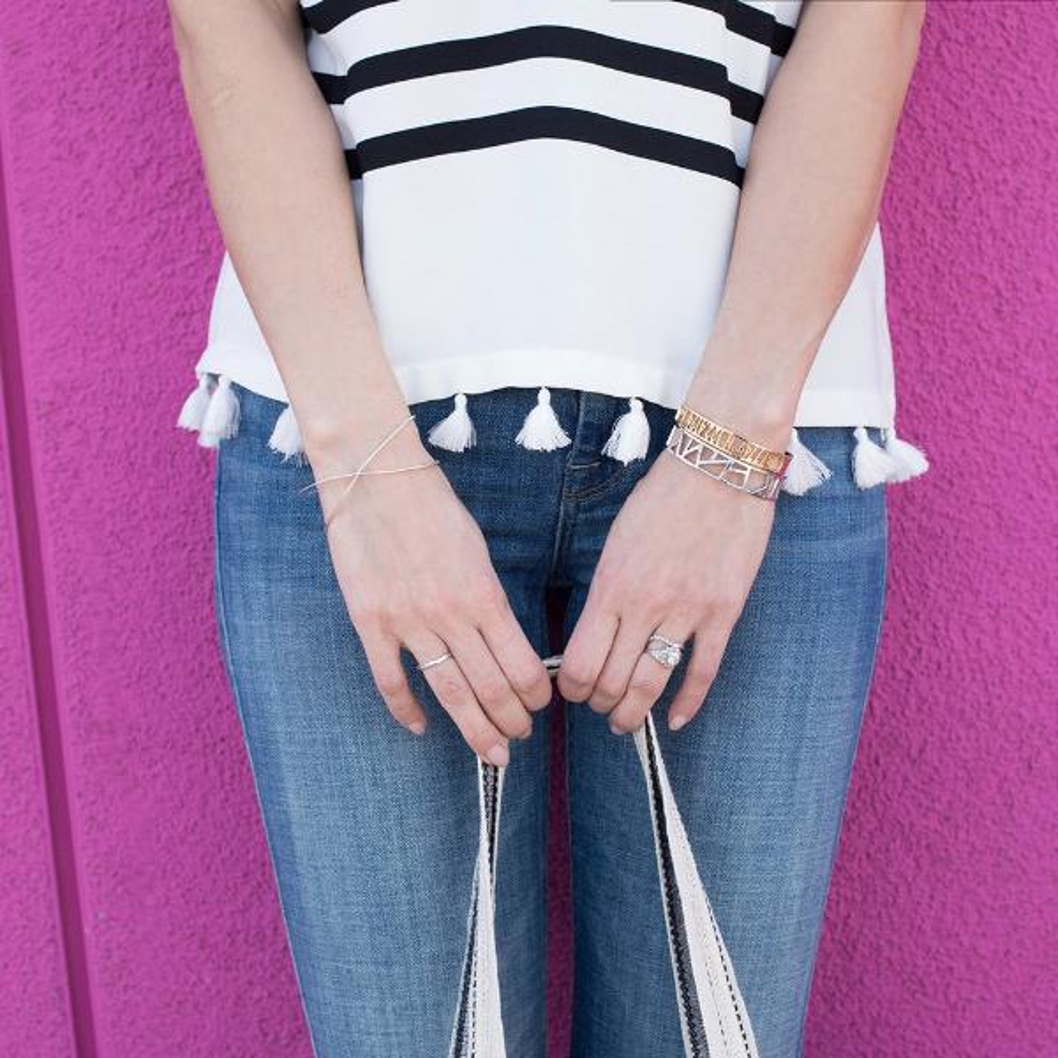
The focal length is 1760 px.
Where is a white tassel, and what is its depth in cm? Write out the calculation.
Location: (219, 415)
Opposite edges: (212, 447), (228, 378)
Size in the image = √((228 - 212)² + (447 - 378)²) = 71 px
True size ≈ 3.7 cm
Depth = focal length · true size / size in the image = 1760 · 3.7 / 71 = 91.7 cm
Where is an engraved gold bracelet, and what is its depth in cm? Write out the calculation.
Location: (730, 441)
Opposite edges: (676, 413), (785, 469)
Size in the image = √((785 - 676)² + (469 - 413)²) = 123 px
True size ≈ 6.0 cm
Depth = focal length · true size / size in the image = 1760 · 6.0 / 123 = 85.9 cm
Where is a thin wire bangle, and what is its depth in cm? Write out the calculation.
Location: (376, 471)
Opposite edges: (302, 489), (439, 462)
Size in the image = √((439 - 302)² + (489 - 462)²) = 140 px
True size ≈ 6.8 cm
Depth = focal length · true size / size in the image = 1760 · 6.8 / 140 = 85.5 cm
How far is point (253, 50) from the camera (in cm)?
87.1
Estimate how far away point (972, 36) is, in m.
1.120
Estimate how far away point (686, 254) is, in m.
0.875
